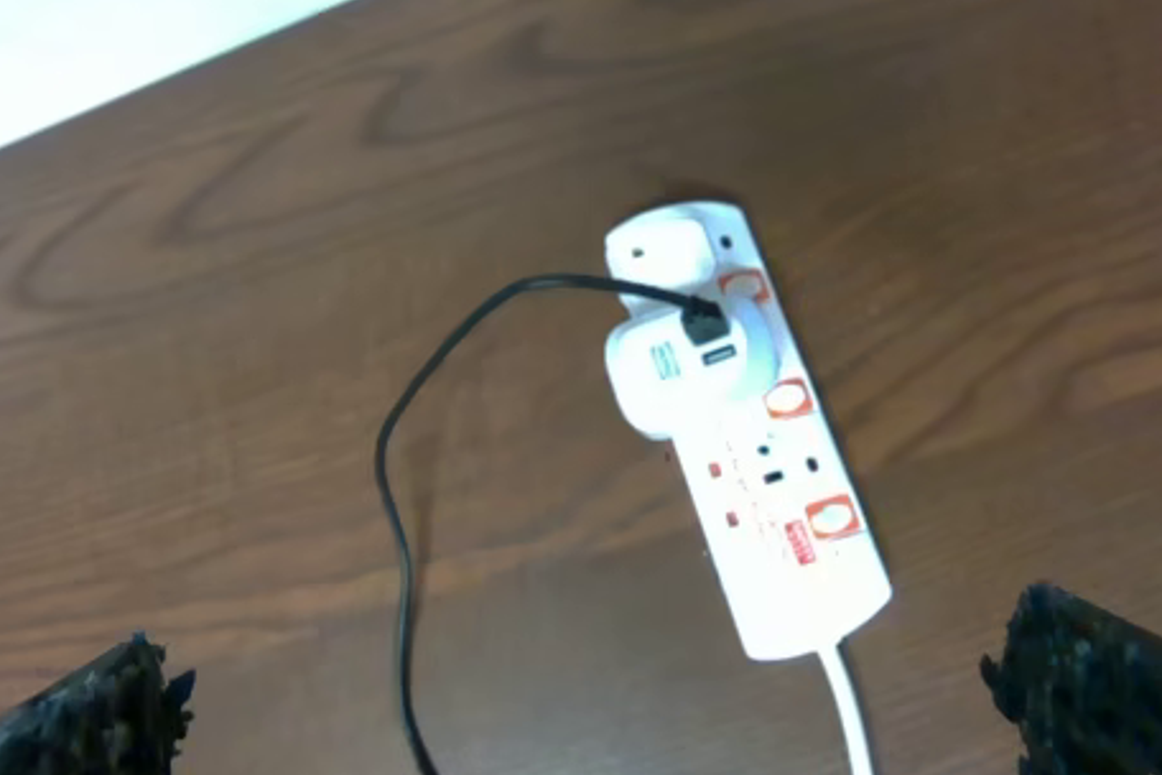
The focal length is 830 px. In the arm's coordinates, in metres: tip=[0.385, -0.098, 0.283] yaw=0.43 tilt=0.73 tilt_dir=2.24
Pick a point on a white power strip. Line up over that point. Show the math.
White power strip: pixel (712, 388)
Spot straight below the gripper: (694, 643)
Gap right in the image: about 0.014 m
Gap up in the image: about 0.100 m
Image right, in the arm's axes = (cos(yaw), sin(yaw)) = (cos(0.43), sin(0.43)) = (0.909, 0.417)
Image up, in the arm's axes = (-sin(yaw), cos(yaw)) = (-0.417, 0.909)
Move = gap right * image right + gap up * image up = 0.014 * (0.909, 0.417) + 0.100 * (-0.417, 0.909) = (-0.029, 0.097) m
Goal = tip + move = (0.385, -0.098) + (-0.029, 0.097) = (0.356, -0.001) m
Length of the move = sqrt((-0.029)^2 + 0.097^2) = 0.101 m
Lined up before the move (within 0.02 m)? 0.101 >= 0.02, so no
